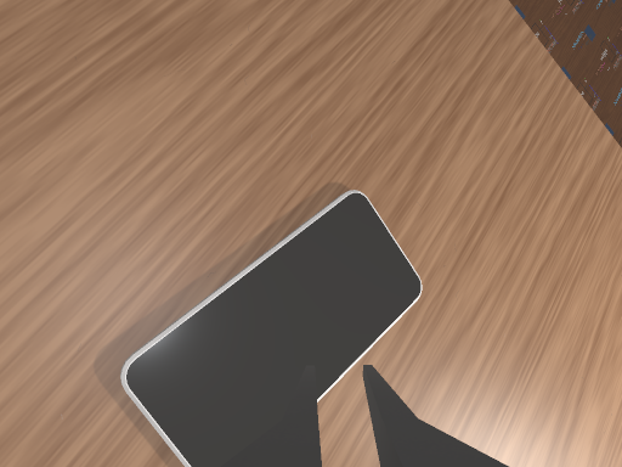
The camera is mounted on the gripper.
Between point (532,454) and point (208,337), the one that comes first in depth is point (208,337).
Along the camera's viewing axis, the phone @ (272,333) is 8.7 inches out.
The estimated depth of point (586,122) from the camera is 14.6 inches.
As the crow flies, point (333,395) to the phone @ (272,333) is 2.0 inches.
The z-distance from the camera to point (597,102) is 57.3 inches.
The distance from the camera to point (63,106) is 8.0 inches.
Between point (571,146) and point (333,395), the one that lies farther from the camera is point (571,146).
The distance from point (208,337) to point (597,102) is 64.8 inches.
